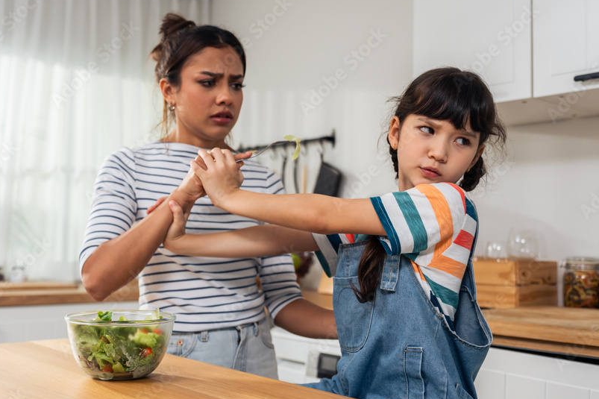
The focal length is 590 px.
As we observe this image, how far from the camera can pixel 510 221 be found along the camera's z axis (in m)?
2.21

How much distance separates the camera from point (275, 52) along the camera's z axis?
3.27m

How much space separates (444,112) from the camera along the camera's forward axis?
951 mm

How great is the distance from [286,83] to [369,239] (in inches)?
92.6

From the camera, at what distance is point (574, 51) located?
179cm

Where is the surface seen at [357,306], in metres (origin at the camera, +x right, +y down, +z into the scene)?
(0.09, 0.17, 0.93)

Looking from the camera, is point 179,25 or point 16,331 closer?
point 179,25

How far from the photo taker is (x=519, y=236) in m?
2.10

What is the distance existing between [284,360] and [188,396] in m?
1.65

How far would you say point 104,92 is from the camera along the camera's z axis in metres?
3.23

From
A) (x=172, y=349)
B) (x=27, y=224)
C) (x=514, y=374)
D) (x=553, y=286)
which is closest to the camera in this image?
(x=172, y=349)

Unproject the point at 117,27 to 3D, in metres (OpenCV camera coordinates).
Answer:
(-1.03, -0.97, 3.32)

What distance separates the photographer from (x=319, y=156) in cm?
294

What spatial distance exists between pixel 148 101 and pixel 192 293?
2.51 meters

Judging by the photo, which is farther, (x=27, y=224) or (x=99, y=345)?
(x=27, y=224)

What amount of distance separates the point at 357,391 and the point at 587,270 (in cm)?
134

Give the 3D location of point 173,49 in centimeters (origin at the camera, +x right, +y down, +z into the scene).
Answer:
(-26, -31, 123)

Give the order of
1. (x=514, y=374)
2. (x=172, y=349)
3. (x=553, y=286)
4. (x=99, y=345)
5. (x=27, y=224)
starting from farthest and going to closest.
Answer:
(x=27, y=224)
(x=553, y=286)
(x=514, y=374)
(x=172, y=349)
(x=99, y=345)

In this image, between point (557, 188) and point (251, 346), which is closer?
point (251, 346)

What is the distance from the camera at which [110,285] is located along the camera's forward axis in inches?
39.9

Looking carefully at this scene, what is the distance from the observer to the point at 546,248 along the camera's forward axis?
2.11m

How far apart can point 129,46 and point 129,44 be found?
0.01 m

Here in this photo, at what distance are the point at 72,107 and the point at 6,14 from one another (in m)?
0.55
